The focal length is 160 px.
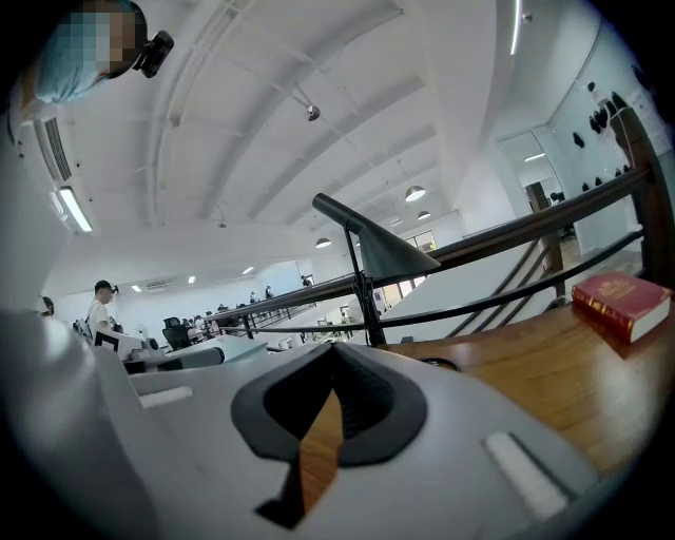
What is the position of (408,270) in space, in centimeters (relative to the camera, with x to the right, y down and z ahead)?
(13.9, 0.9, 28.2)

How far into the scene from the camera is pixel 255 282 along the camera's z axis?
18.865 feet

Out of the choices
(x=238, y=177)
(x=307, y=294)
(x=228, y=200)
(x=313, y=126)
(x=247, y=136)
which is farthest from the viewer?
(x=228, y=200)

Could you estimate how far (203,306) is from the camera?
15.282 ft

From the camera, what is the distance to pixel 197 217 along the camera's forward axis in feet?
11.753

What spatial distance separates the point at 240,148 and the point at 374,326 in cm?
349.6

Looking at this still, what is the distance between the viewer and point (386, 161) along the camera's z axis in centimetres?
383.7

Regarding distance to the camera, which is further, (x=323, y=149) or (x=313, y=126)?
(x=323, y=149)

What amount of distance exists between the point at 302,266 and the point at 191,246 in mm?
4014

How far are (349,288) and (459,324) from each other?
1.995 m

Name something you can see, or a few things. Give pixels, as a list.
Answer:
- red book (622, 301)

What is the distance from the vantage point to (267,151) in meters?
2.684

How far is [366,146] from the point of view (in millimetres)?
3320

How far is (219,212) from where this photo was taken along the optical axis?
11.910 feet

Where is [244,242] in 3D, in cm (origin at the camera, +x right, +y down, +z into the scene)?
(-295.3, -77.4, 481.1)

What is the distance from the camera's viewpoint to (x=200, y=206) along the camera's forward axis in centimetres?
326.2

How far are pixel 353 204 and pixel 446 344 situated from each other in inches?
235.37

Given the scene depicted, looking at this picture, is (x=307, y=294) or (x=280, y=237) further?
(x=280, y=237)
